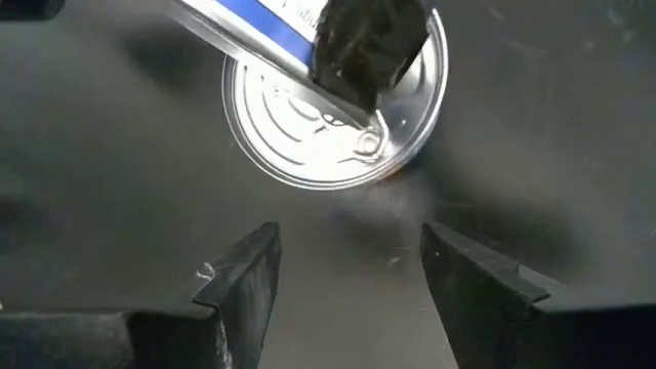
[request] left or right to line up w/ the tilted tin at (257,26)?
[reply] left
